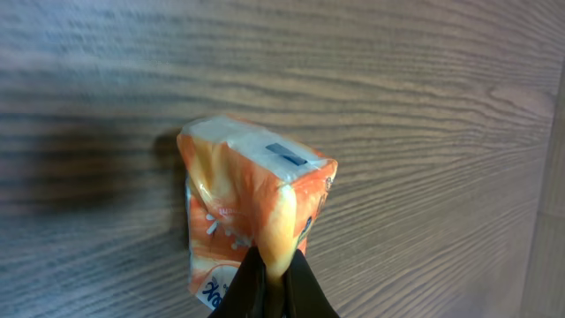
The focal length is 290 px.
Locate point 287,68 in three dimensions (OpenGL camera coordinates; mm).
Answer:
(4, 48, -152)

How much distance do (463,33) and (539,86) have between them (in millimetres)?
245

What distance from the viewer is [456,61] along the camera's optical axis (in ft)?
0.833

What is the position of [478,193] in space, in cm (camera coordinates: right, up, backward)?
(22.9, -4.1, -32.7)

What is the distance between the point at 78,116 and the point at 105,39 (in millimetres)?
30

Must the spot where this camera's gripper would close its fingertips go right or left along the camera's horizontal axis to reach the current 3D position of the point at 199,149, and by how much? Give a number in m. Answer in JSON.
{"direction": "left", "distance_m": 0.029}

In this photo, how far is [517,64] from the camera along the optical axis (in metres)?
0.336

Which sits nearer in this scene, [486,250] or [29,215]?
[29,215]

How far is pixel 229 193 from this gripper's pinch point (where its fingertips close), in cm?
2.9

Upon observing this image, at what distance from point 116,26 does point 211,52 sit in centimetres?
3.8

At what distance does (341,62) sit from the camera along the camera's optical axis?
0.174m

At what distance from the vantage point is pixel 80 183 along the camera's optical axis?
0.351 ft

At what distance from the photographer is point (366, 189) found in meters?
0.207

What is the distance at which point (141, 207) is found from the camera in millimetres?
121

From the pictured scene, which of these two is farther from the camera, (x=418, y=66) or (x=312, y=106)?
(x=418, y=66)

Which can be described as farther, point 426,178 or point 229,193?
point 426,178

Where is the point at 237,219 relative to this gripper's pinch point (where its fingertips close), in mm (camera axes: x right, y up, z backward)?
(-15, 13, -7)

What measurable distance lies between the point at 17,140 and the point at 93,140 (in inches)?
0.84

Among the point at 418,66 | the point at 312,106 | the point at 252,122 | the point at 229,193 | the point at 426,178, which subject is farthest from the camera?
the point at 426,178

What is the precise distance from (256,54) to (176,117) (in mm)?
50

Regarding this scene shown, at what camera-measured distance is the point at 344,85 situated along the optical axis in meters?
0.179

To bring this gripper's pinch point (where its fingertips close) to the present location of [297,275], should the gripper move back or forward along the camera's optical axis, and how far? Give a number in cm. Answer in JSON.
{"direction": "back", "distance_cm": 2.2}

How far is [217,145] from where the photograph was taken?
0.328ft

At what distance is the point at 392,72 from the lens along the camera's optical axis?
0.669 feet

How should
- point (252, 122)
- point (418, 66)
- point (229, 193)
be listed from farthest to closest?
point (418, 66), point (252, 122), point (229, 193)

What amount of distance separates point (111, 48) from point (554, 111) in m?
0.614

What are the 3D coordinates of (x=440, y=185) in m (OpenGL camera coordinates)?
(0.152, -0.026, -0.270)
